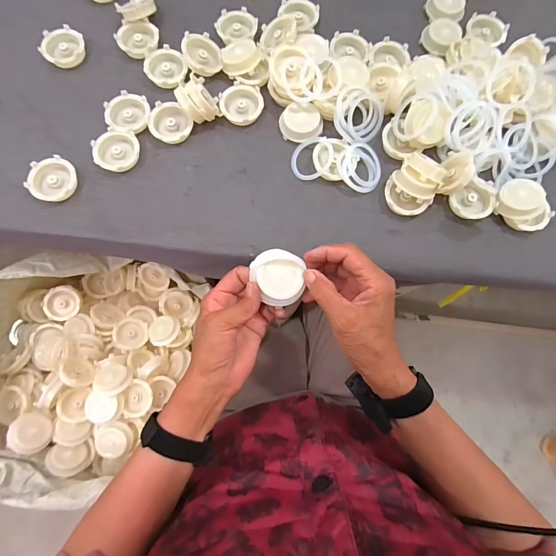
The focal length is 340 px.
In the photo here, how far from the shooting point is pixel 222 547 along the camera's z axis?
225mm

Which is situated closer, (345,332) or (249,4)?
(345,332)

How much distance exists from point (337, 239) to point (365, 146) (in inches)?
5.33

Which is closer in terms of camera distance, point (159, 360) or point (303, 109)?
point (303, 109)

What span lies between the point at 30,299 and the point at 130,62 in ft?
1.407

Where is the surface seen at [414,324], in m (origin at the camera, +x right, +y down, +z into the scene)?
(0.445, 0.152, 1.106)

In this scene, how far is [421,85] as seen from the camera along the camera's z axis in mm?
441

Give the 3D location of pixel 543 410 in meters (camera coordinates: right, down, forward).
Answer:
(0.847, 0.422, 1.081)

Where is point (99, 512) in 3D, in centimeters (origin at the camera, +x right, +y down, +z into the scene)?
(-16.6, 21.8, 31.5)

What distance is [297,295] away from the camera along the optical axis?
341 millimetres

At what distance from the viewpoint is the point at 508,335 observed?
109.1 cm

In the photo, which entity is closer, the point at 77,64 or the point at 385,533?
the point at 385,533

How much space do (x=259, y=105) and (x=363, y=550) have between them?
485 millimetres

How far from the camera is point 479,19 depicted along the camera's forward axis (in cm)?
50.6

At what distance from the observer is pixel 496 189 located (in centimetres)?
43.8

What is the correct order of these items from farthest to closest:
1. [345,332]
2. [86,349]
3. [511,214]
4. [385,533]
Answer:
[86,349], [511,214], [345,332], [385,533]

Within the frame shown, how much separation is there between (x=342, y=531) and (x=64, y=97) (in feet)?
1.963

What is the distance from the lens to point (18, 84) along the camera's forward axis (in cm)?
48.3

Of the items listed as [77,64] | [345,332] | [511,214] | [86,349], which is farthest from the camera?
[86,349]

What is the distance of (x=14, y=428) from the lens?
49.8 centimetres

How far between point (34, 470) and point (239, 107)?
0.598 meters

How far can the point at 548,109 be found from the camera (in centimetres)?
44.5

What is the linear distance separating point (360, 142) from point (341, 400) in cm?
36.2
